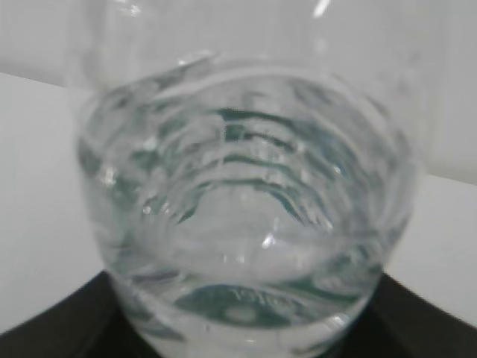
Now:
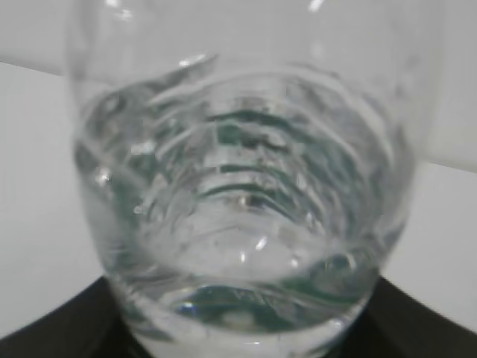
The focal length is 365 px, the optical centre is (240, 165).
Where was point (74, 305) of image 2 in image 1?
on the gripper
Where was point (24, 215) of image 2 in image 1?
out of view
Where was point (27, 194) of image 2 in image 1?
out of view
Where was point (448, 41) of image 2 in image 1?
out of view
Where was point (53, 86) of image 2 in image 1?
out of view
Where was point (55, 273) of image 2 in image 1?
out of view
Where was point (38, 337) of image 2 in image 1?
on the gripper
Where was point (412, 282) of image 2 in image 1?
out of view
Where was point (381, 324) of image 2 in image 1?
on the gripper
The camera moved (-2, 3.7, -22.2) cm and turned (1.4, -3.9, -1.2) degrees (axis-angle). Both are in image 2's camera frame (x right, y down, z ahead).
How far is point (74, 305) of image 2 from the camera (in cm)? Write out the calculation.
Same point in image 1: it moves with the camera, so can't triangulate
Depth ≈ 7.7 cm
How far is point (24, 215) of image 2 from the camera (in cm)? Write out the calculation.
Same point in image 1: out of view, so can't triangulate
Depth ≈ 40.2 cm
